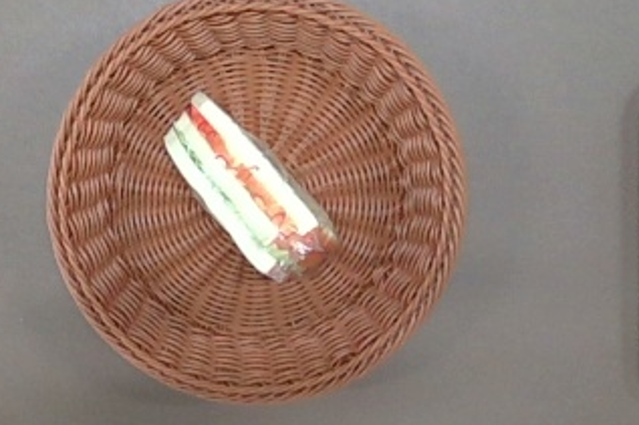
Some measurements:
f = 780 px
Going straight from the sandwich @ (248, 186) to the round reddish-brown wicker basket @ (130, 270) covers 14 cm.
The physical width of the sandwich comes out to 5 cm.
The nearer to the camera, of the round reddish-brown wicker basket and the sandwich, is the sandwich.
